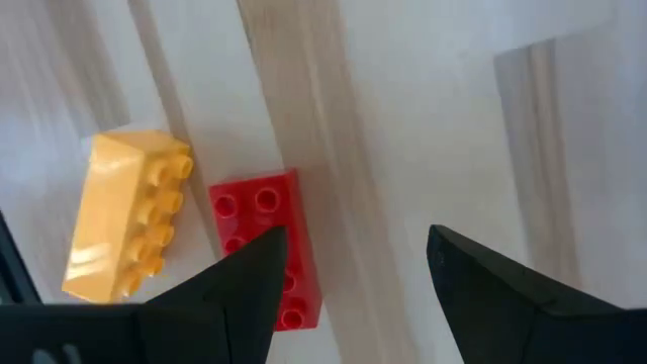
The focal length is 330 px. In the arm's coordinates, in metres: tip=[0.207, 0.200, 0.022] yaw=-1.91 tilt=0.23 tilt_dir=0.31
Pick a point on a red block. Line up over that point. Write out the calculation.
Red block: at (247, 215)
Going straight down, the gripper lands at: (363, 216)
Offset right in the picture ≈ -0.043 m
Offset up in the picture ≈ 0.004 m
Picture right, in the arm's axes = (cos(yaw), sin(yaw)) = (cos(-1.91), sin(-1.91)) = (-0.333, -0.943)
Picture up, in the arm's axes = (-sin(yaw), cos(yaw)) = (0.943, -0.333)
Move = offset right × picture right + offset up × picture up = -0.043 × (-0.333, -0.943) + 0.004 × (0.943, -0.333) = (0.018, 0.039) m
Goal = tip + move = (0.207, 0.200) + (0.018, 0.039) = (0.225, 0.239) m
Length of the move = √(0.018² + 0.039²) = 0.043 m
Lined up already (within 0.02 m)? 0.043 ≥ 0.02, so no
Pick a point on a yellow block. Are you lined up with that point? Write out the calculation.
Yellow block: at (127, 215)
Going straight down, the gripper lands at: (363, 216)
Offset right in the picture ≈ -0.081 m
Offset up in the picture ≈ 0.006 m
Picture right, in the arm's axes = (cos(yaw), sin(yaw)) = (cos(-1.91), sin(-1.91)) = (-0.333, -0.943)
Picture up, in the arm's axes = (-sin(yaw), cos(yaw)) = (0.943, -0.333)
Move = offset right × picture right + offset up × picture up = -0.081 × (-0.333, -0.943) + 0.006 × (0.943, -0.333) = (0.033, 0.074) m
Goal = tip + move = (0.207, 0.200) + (0.033, 0.074) = (0.240, 0.274) m
Length of the move = √(0.033² + 0.074²) = 0.081 m
Lined up (within 0.02 m)? 0.081 ≥ 0.02, so no
